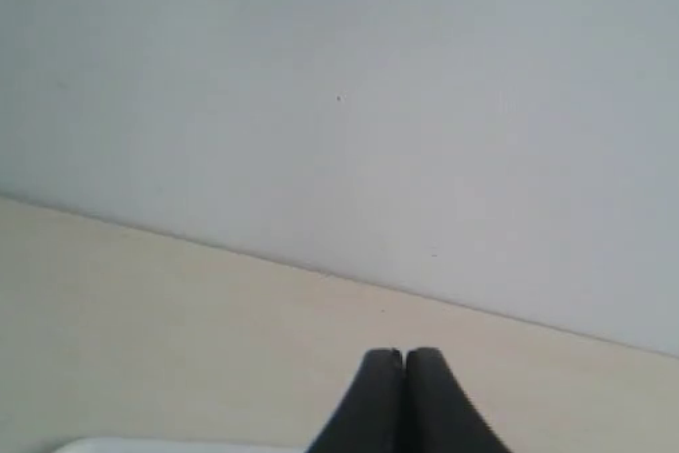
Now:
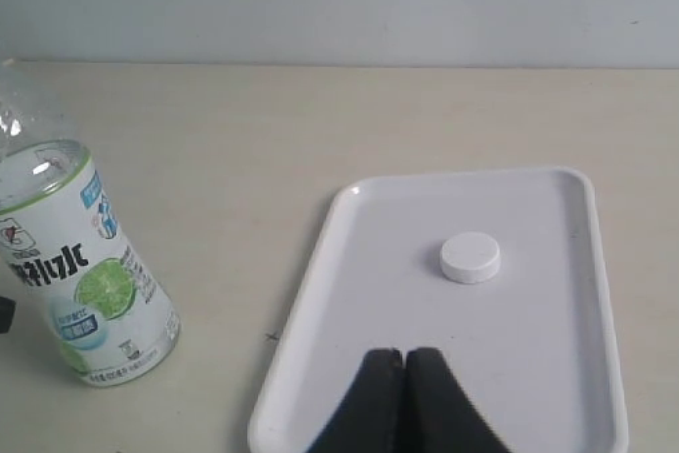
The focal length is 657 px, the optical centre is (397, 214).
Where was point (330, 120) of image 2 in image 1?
[59, 318]
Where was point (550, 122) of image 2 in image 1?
[329, 363]
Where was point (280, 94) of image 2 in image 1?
[0, 259]
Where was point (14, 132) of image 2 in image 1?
out of view
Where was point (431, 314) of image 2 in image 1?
out of view
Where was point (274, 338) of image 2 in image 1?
out of view
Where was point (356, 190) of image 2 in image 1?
out of view
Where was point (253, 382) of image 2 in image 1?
out of view
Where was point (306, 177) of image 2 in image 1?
[2, 418]
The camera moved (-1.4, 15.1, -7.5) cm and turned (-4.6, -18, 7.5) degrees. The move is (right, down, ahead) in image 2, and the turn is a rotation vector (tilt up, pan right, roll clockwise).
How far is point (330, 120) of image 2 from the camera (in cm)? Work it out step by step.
Same point in image 1: (59, 318)
Lens distortion: small
Without the rotation = (59, 318) rotated by (4.6, 18, -7.5) degrees = (303, 283)
Shift in y = 283 - 120 = 163 px
Pixels from centre = 283 - 214 = 69 px
Depth = (focal length * move down - pixels from centre * move ahead) / shift = (657 * 15.1 - 69 * (-7.5)) / 163 = (9920.7 - (-517.5)) / 163 = 10438.2 / 163 = 64.0 cm
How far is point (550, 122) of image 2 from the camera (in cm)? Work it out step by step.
Same point in image 1: (329, 363)
Lens distortion: small
Without the rotation = (329, 363) rotated by (4.6, 18, -7.5) degrees = (554, 305)
Shift in y = 305 - 122 = 183 px
Pixels from centre = 305 - 214 = 91 px
Depth = (focal length * move down - pixels from centre * move ahead) / shift = (657 * 15.1 - 91 * (-7.5)) / 183 = (9920.7 - (-682.5)) / 183 = 10603.2 / 183 = 57.9 cm
